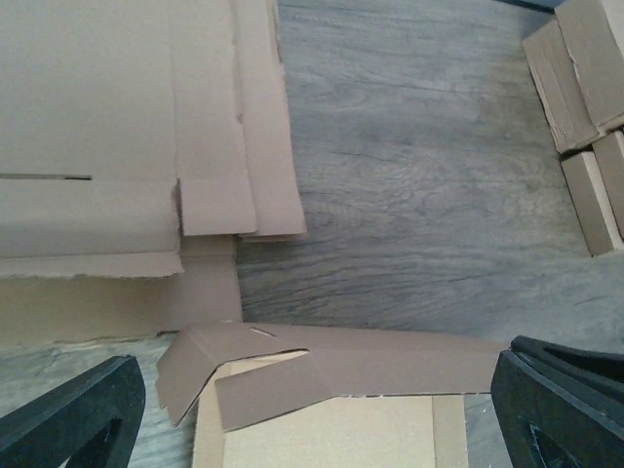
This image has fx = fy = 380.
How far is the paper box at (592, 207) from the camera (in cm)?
48.4
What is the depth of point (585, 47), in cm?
48.4
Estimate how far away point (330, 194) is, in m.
0.37
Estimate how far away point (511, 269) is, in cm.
43.5
